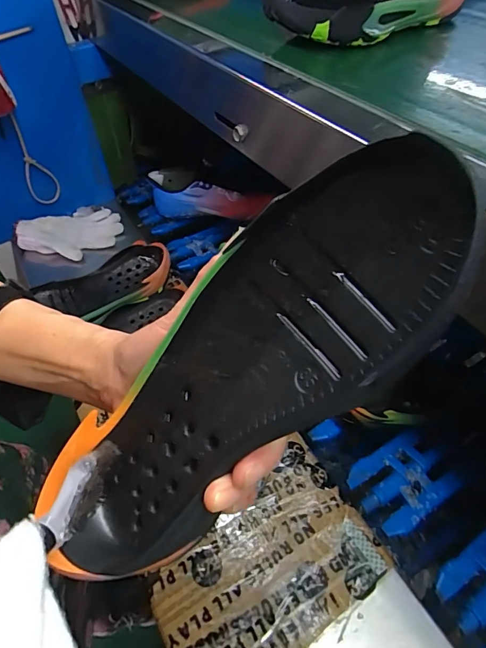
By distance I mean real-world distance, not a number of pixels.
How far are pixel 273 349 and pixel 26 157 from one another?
0.78m

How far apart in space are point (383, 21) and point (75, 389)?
1.477ft

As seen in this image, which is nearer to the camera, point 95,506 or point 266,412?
point 266,412

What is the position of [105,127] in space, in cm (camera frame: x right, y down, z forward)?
(-29.7, -42.5, 86.0)

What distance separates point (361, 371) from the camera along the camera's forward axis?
0.531 feet

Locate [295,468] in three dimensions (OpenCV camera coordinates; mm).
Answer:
(66, 181, 526)

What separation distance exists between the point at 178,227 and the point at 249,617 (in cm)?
72.1

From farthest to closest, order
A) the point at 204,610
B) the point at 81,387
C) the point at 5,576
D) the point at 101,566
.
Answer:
the point at 204,610
the point at 81,387
the point at 101,566
the point at 5,576

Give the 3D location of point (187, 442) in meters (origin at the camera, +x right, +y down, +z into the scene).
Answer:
(-0.028, 0.060, 0.210)

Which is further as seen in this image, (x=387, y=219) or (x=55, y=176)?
(x=55, y=176)

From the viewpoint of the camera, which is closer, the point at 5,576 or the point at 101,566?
the point at 5,576

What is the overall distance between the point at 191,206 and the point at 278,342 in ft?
2.41

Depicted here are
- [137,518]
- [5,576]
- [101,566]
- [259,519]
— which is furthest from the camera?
[259,519]

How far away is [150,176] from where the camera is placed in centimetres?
84.4

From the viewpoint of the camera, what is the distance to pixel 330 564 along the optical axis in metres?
0.46

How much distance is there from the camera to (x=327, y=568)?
0.46 m

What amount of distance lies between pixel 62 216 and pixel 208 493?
81.5 cm

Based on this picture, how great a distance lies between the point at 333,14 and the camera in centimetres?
38.2

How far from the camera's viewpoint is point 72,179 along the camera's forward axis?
83.2 centimetres

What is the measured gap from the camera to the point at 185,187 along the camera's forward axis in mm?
843

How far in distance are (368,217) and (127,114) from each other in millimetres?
832

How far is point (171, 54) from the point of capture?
47.5cm

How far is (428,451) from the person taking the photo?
1.878 ft
